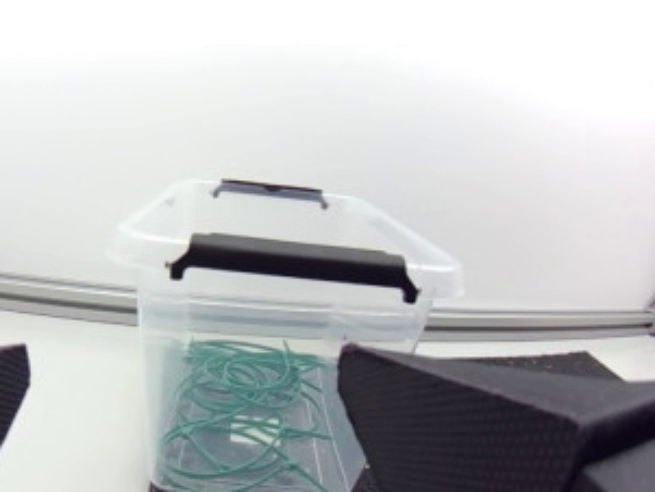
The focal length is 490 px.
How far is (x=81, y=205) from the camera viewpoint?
1.828 feet

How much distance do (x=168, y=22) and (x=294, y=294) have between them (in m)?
0.45

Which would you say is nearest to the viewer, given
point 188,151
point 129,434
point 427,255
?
point 427,255

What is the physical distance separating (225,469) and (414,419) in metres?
0.25

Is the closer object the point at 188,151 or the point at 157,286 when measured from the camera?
the point at 157,286

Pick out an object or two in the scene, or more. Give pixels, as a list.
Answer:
- transparent bin (281,340)

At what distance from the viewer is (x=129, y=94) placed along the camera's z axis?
1.782ft

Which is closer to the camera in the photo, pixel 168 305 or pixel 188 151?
pixel 168 305

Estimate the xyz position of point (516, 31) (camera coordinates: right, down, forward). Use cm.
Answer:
(30.8, -31.0, 66.7)

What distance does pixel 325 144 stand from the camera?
0.62 meters

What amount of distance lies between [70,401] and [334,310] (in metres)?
0.28

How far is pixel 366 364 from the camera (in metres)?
0.09

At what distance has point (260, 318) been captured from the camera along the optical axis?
9.98 inches

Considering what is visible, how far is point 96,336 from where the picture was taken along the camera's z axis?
0.52 m

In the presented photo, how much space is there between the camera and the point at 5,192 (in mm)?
525

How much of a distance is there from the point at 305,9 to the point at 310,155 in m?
0.19

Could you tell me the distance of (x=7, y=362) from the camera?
0.231ft

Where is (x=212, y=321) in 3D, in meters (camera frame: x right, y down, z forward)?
(-0.059, 0.040, 0.250)
